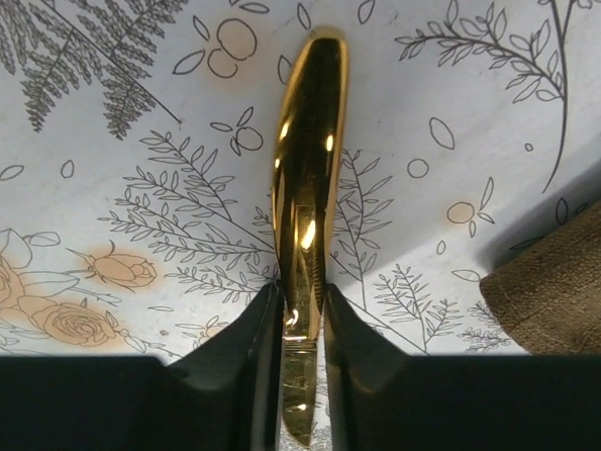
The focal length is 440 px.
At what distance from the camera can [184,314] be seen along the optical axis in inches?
6.18

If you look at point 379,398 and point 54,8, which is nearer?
point 379,398

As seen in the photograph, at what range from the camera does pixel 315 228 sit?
12.0 centimetres

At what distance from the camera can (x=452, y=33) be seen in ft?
0.30

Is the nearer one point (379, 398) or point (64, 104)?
point (379, 398)

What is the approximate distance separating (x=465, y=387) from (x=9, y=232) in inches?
5.41

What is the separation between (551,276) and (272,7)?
0.10 m

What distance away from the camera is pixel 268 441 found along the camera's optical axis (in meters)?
0.10

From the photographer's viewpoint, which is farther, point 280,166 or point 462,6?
point 280,166

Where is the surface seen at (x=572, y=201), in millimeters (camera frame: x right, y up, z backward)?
(79, 7, -125)

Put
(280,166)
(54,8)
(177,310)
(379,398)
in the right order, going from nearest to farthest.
1. (379,398)
2. (54,8)
3. (280,166)
4. (177,310)

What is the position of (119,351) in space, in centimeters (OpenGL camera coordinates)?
(-7.2, -5.0, -17.2)

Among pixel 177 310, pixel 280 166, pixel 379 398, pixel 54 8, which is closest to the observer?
pixel 379 398

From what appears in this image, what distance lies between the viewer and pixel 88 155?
4.37 inches

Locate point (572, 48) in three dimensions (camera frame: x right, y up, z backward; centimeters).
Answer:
(6.0, 3.9, -9.5)

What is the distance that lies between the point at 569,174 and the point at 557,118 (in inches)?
0.79

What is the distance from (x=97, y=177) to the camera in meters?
0.12

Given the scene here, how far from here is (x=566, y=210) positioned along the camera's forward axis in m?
0.13

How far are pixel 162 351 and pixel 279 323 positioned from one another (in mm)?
66

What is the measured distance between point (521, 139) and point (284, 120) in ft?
0.20

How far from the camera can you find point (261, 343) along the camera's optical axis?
90mm

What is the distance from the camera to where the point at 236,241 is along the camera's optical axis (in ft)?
0.43

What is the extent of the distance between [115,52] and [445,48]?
72mm
